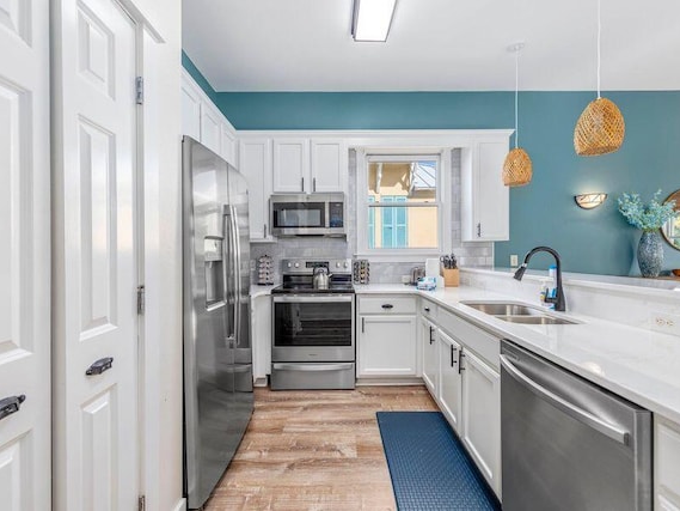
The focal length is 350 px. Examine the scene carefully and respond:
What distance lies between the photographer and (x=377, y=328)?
123 inches

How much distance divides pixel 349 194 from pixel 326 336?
4.97 feet

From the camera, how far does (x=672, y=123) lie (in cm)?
377

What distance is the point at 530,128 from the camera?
3.75 meters

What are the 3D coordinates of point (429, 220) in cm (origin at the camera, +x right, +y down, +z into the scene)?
(97, -38, 379)

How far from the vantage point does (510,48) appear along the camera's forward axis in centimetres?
292

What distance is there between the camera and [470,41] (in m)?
2.81

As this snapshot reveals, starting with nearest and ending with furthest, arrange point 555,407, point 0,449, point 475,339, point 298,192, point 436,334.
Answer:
point 0,449 < point 555,407 < point 475,339 < point 436,334 < point 298,192

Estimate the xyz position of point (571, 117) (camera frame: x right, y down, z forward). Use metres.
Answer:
(2.49, -1.48, 3.75)

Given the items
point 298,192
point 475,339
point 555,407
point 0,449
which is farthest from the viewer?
point 298,192

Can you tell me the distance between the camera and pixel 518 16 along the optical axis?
2.52 meters

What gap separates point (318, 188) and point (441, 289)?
4.98 feet

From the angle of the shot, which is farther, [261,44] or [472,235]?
[472,235]

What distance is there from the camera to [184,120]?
90.2 inches

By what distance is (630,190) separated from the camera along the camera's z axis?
12.4 feet

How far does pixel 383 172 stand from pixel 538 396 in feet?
9.65

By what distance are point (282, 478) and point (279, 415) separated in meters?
0.71

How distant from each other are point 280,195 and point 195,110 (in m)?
1.13

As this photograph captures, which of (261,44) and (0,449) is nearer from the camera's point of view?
(0,449)

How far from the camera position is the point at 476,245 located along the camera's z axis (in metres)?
3.71

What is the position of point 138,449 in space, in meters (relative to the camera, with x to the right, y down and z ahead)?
(-0.77, 0.74, 1.34)

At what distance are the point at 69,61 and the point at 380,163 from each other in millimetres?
3075

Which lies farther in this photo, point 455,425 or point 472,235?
point 472,235
